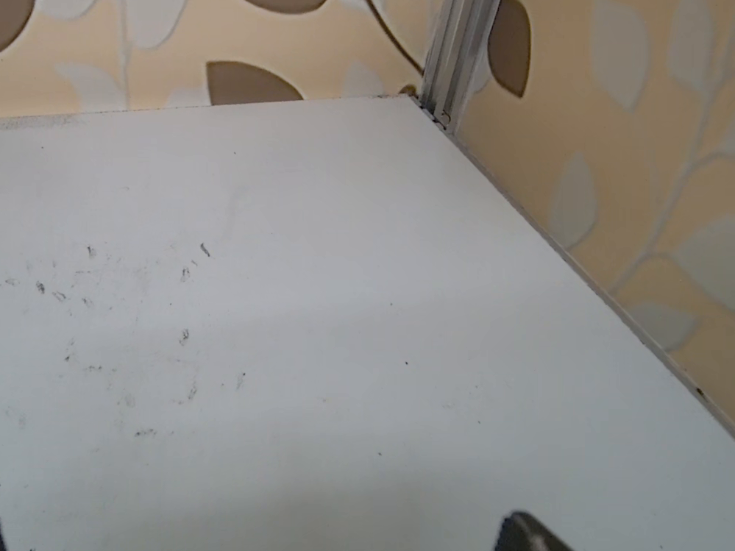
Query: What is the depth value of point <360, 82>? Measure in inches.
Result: 20.5 in
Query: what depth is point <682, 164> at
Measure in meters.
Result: 0.327 m
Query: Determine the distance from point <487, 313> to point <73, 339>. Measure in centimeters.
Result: 23.8 cm
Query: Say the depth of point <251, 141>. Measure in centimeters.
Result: 42.6 cm
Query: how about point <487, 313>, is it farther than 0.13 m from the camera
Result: yes
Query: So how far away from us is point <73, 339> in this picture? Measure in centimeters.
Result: 23.6 cm
